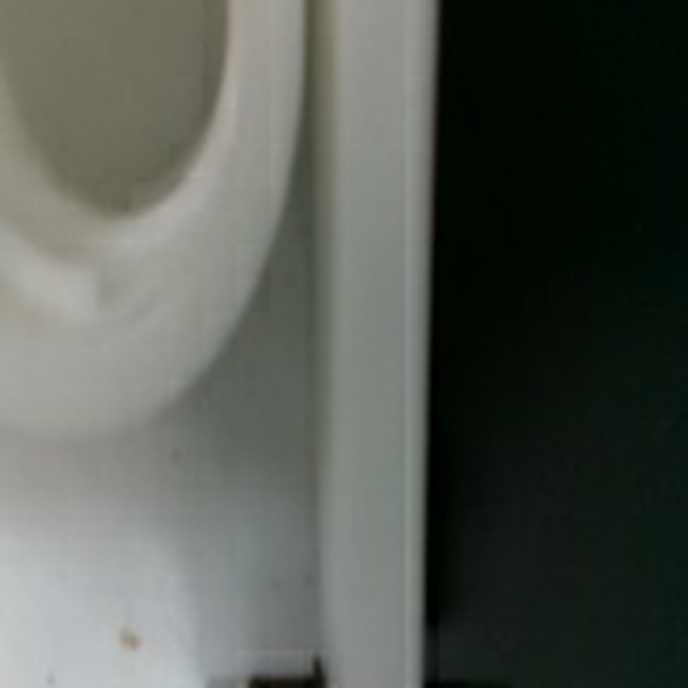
farthest of the spot at pixel 538,344 and the spot at pixel 208,82 = The spot at pixel 538,344
distance from the spot at pixel 208,82 to the spot at pixel 546,356 = 5.8 cm
the spot at pixel 132,192 depth estimate = 7.4 cm
lens-to-spot at pixel 73,94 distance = 7.2 cm
the spot at pixel 546,356 z distance from camera = 10.4 cm
the spot at pixel 656,318 camera depth = 10.5 cm
distance between the spot at pixel 656,318 and the spot at pixel 538,344 = 1.8 cm
the spot at pixel 500,192 distance from viewpoint = 9.9 cm
